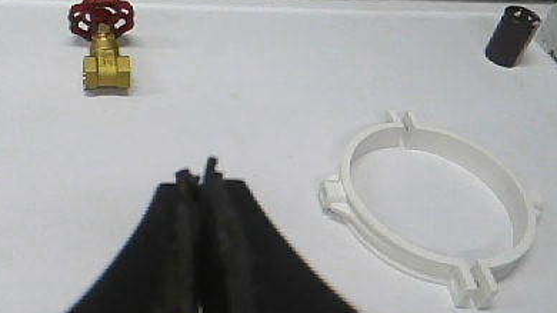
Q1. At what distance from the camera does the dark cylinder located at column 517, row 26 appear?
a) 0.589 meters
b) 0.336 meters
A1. a

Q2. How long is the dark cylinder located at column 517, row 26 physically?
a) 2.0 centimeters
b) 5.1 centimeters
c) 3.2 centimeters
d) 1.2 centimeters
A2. b

